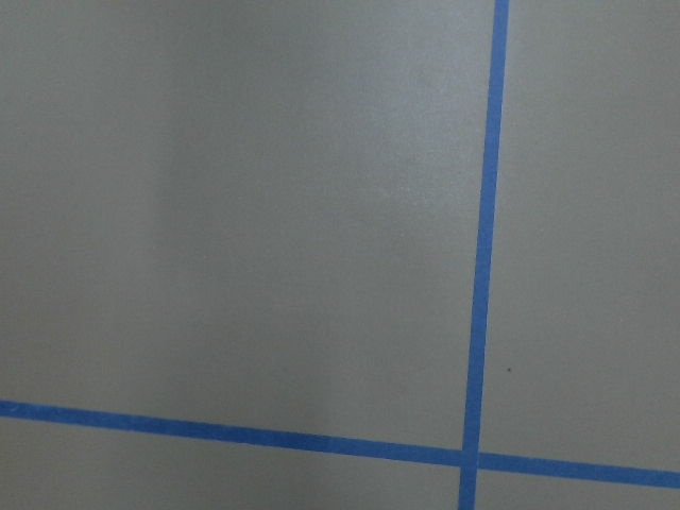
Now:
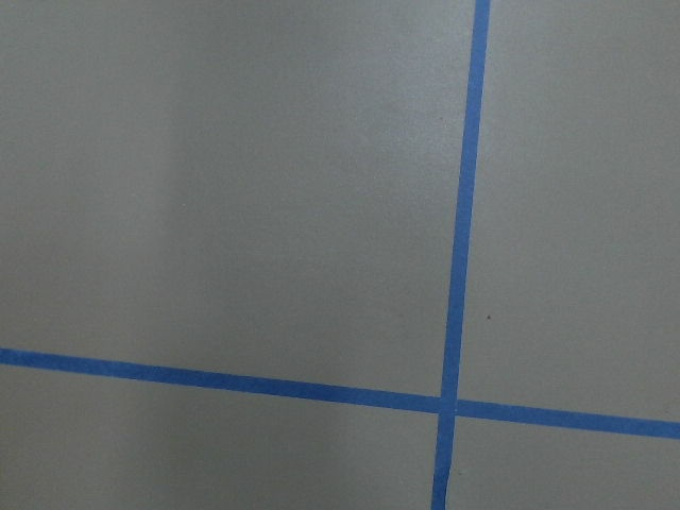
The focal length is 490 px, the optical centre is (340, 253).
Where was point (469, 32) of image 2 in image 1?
[485, 88]
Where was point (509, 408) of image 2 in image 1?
[530, 461]
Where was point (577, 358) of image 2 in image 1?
[597, 411]
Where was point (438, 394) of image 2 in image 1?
[459, 447]
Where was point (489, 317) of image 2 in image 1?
[509, 369]
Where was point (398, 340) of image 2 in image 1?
[419, 392]
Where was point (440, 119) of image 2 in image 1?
[458, 172]
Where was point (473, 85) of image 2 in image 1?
[489, 139]
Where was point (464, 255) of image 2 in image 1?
[484, 307]
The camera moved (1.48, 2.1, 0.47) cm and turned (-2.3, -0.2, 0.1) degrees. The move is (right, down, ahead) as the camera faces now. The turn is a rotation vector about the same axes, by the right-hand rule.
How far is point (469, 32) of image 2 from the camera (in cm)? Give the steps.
Same point in image 1: (485, 88)
Lens distortion: small
Corrected for the turn = (485, 88) rotated by (2.3, 0.2, -0.1) degrees = (489, 65)
Disparity in y = 65 − 32 = 33 px
Pixels from centre = 65 − 253 = -188 px
Depth = (focal length × move down − pixels from centre × move ahead) ÷ disparity = (490 × 2.1 − (-188) × 0.47) ÷ 33 = (1029 − (-88.36)) ÷ 33 = 1117.36 ÷ 33 = 33.9 cm
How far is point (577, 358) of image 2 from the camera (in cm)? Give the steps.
Same point in image 1: (597, 411)
Lens distortion: small
Corrected for the turn = (597, 411) rotated by (2.3, 0.2, -0.1) degrees = (596, 389)
Disparity in y = 389 − 358 = 31 px
Pixels from centre = 389 − 253 = 136 px
Depth = (focal length × move down − pixels from centre × move ahead) ÷ disparity = (490 × 2.1 − 136 × 0.47) ÷ 31 = (1029 − 63.92) ÷ 31 = 965.08 ÷ 31 = 31.1 cm
